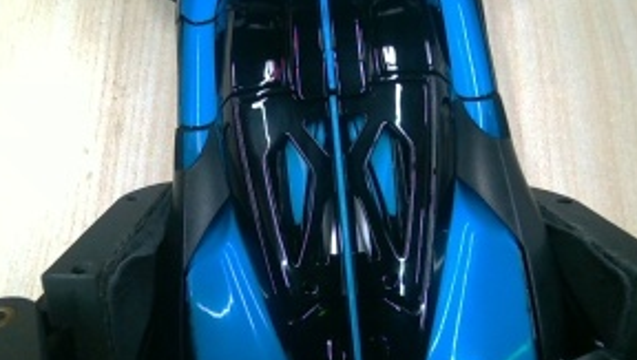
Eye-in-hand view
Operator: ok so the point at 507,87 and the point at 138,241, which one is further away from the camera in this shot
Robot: point at 507,87
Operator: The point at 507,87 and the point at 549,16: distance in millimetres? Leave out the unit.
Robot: 26
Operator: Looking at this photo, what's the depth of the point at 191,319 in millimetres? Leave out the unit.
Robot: 70
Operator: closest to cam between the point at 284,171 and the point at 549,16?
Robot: point at 284,171
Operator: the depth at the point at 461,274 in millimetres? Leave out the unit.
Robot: 70
